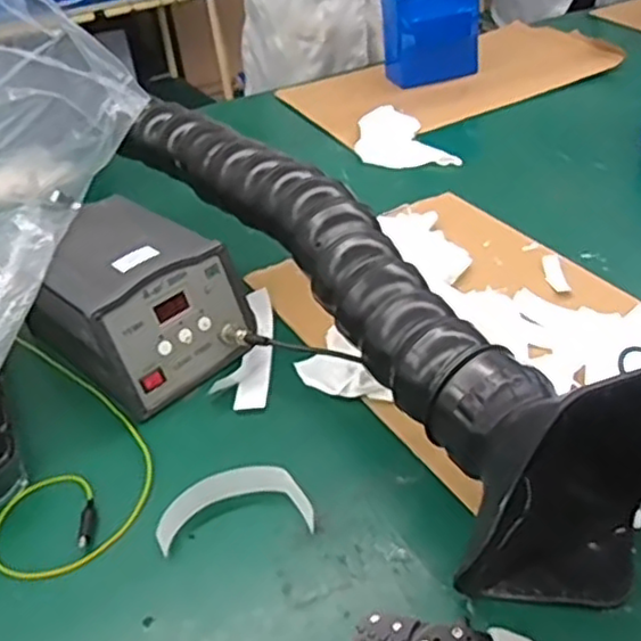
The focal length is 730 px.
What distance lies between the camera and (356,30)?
1164mm

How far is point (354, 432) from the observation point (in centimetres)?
56.8

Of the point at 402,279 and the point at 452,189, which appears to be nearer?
the point at 402,279

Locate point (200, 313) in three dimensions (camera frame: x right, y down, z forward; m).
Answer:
(-0.098, -0.008, 0.624)

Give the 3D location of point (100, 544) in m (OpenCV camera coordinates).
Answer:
(-0.144, 0.147, 0.515)

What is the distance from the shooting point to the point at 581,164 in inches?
33.66

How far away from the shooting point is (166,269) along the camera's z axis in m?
0.602

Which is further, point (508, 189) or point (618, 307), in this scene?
point (508, 189)

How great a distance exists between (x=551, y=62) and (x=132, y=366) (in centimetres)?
84.5

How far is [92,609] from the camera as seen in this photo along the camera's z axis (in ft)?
1.570

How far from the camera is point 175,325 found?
613mm

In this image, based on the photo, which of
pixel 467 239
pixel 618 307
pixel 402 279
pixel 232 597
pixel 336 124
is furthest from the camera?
pixel 336 124

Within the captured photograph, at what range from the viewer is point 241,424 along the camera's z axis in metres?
0.581

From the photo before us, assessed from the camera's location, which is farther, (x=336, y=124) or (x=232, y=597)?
(x=336, y=124)

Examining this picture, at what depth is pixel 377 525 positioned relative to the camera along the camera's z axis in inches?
19.65

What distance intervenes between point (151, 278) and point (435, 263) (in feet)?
0.901

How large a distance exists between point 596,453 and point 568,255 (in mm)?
324

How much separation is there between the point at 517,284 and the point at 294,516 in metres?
0.315

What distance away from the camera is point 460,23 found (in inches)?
41.48

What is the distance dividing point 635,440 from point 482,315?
195 millimetres

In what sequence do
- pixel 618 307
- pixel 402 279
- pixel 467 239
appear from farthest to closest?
pixel 467 239, pixel 618 307, pixel 402 279

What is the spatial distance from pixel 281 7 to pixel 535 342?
80.9cm

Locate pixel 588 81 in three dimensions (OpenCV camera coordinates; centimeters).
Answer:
(41.3, -37.0, 106.4)
